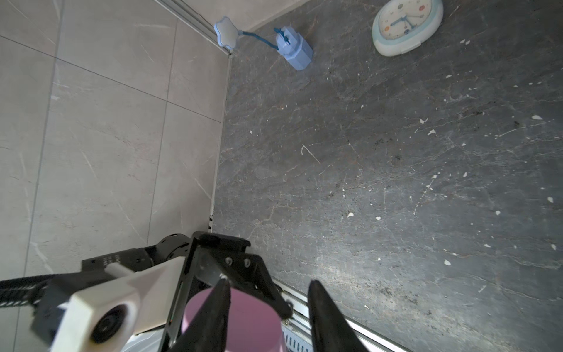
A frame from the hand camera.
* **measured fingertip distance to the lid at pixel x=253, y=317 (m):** 0.03
